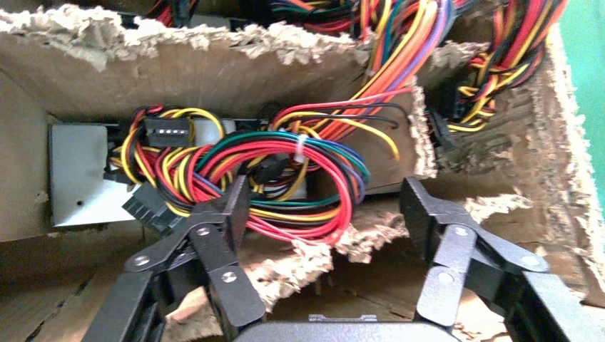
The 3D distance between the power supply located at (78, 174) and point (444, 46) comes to 237mm.
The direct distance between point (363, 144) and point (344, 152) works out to 25mm.
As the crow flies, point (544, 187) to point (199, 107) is 214mm.
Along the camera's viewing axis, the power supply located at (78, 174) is 196mm out.
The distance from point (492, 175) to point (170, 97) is 209mm.
